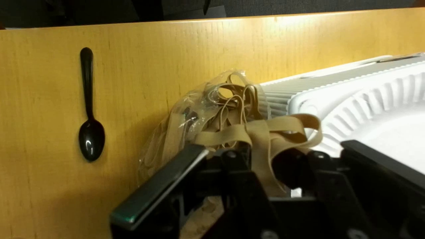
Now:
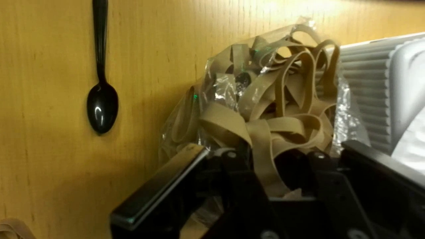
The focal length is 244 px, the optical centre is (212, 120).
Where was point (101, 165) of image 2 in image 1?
[92, 187]
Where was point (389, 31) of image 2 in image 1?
[320, 64]
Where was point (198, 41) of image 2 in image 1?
[168, 81]
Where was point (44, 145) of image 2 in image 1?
[43, 173]
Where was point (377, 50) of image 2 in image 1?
[283, 97]
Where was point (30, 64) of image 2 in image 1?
[30, 107]
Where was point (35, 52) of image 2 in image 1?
[34, 98]
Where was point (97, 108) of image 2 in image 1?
[87, 141]
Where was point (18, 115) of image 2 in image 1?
[21, 149]
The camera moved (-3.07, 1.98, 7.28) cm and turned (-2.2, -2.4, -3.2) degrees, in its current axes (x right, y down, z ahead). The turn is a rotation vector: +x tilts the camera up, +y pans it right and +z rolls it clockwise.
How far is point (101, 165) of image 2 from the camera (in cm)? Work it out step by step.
In image 1: (92, 187)
Lens distortion: small
Without the rotation = (92, 187) rotated by (2.2, 2.4, 3.2) degrees = (102, 170)
Disparity in y = 170 - 165 = 5 px, too small to triangulate
Estimated depth: about 30.5 cm
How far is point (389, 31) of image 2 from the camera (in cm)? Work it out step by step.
In image 1: (320, 64)
Lens distortion: small
Without the rotation = (320, 64) rotated by (2.2, 2.4, 3.2) degrees = (337, 59)
Disparity in x = 337 - 389 = -52 px
Pixels from centre = 337 - 212 = 125 px
Depth = (focal length * move right - pixels from centre * move ahead) / disparity = (244 * (-3.07) - 125 * 7.28) / (-52) = (-749.08 - 910) / (-52) = -1659.08 / (-52) = 31.9 cm
